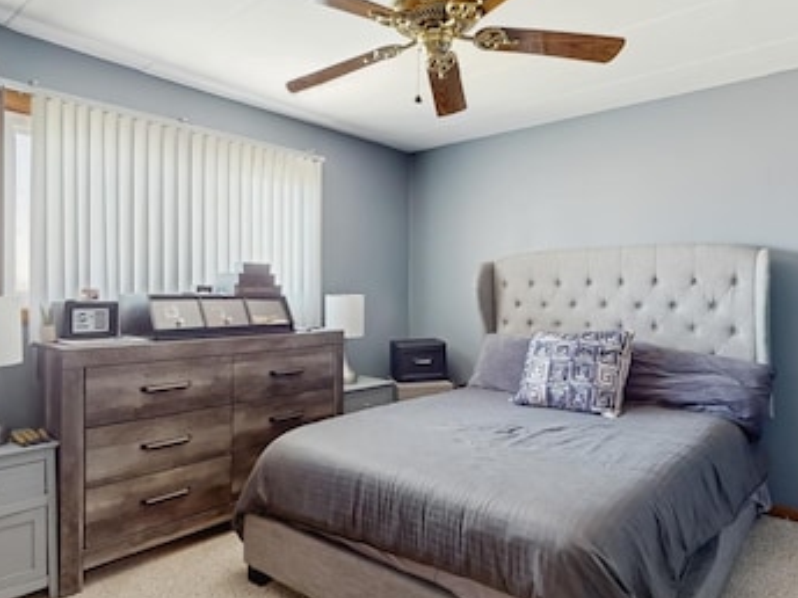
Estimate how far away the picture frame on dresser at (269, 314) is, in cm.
330.3
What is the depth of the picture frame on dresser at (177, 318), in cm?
289.1
